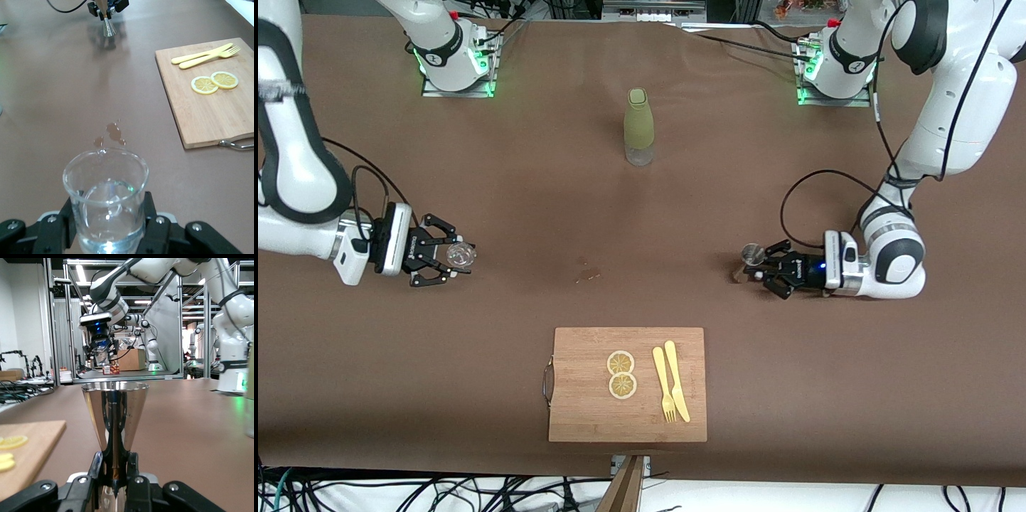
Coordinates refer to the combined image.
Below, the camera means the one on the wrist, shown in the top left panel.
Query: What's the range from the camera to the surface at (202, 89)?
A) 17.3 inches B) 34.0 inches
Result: A
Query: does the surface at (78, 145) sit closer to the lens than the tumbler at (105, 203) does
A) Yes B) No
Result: B
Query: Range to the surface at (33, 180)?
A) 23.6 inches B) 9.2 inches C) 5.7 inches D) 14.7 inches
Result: D
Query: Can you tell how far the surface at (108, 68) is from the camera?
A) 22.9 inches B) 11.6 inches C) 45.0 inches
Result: A
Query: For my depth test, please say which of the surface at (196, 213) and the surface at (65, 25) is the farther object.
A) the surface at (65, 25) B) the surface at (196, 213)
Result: A
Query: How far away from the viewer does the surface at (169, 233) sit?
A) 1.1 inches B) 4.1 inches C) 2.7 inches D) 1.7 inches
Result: B
